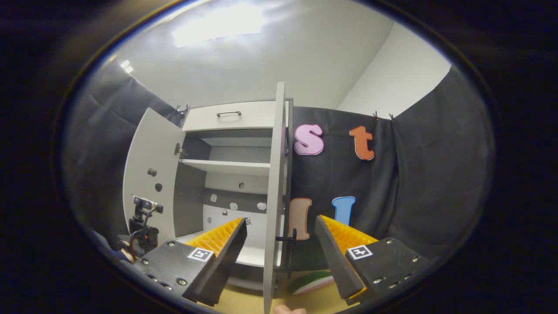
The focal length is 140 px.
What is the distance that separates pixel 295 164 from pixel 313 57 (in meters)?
1.570

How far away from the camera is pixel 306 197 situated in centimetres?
75.8

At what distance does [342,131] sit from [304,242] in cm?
82.1

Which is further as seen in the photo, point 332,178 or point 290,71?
point 290,71

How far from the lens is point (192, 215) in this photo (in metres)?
0.605

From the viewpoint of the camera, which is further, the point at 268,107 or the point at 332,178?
the point at 332,178

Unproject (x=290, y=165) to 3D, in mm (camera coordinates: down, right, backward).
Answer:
(19, 36, -462)

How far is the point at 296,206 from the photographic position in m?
0.750

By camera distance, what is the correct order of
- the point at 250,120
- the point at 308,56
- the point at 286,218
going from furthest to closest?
the point at 308,56, the point at 250,120, the point at 286,218

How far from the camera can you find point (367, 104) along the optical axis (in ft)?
4.249

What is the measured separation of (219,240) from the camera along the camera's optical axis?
0.092 metres

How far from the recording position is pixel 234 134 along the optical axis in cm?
57.5

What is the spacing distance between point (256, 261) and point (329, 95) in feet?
8.075

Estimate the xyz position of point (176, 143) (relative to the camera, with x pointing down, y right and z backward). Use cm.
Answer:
(-8.4, -45.2, -49.3)

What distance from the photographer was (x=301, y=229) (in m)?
0.711

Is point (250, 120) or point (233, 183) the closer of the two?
point (250, 120)

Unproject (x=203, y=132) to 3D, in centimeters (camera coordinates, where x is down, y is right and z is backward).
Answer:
(-14.0, -34.3, -56.0)

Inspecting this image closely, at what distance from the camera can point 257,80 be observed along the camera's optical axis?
5.697ft

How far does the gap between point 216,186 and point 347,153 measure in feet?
2.746

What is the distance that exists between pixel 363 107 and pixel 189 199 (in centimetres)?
194.7

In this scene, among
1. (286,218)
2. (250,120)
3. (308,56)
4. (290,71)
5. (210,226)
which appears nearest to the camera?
(286,218)

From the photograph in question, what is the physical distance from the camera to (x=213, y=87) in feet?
5.993

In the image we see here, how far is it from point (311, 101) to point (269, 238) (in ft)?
8.047
